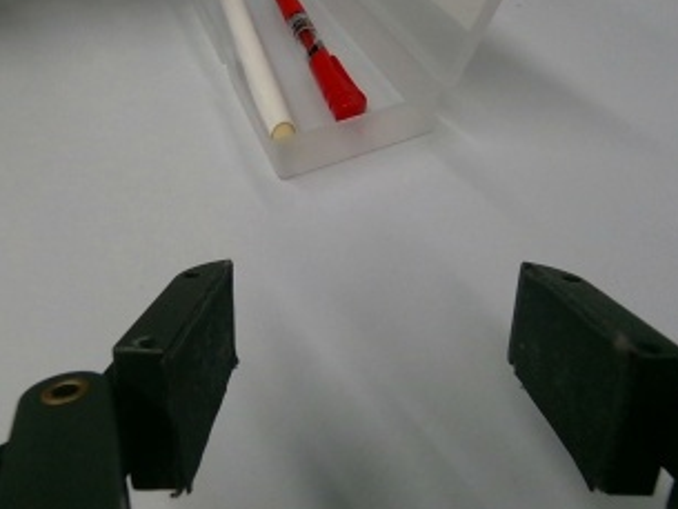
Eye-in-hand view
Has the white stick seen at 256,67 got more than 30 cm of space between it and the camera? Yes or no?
No.

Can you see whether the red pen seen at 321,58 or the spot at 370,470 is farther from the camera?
The red pen seen at 321,58.

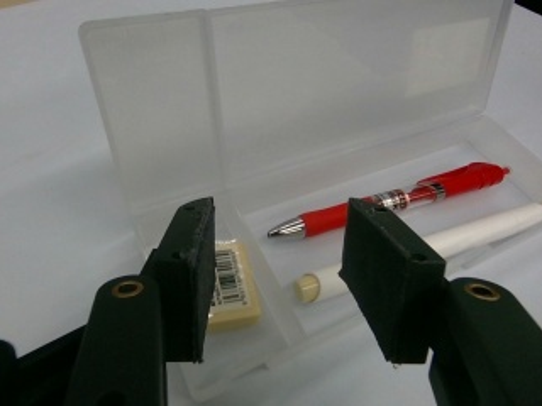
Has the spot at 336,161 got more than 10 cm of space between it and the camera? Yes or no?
Yes.

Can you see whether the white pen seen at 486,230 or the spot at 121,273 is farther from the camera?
The white pen seen at 486,230.

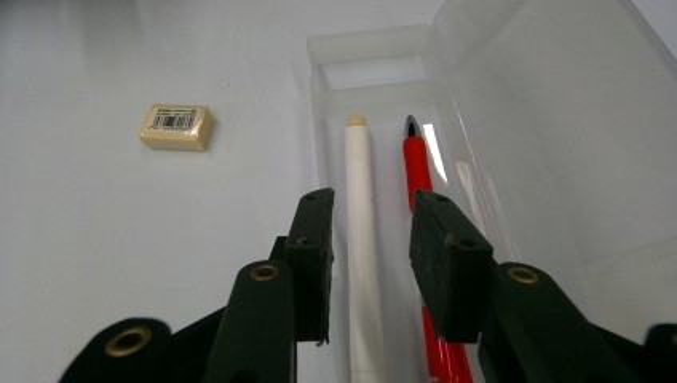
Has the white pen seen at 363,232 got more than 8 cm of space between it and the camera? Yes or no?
Yes.

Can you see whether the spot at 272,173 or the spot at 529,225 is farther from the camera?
The spot at 272,173.

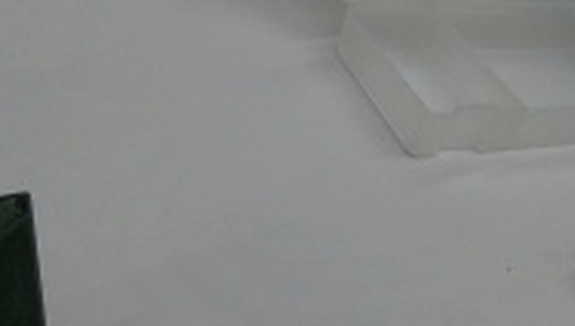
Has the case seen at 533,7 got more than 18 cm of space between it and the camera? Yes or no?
Yes.

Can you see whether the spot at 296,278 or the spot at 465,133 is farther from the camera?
The spot at 465,133.

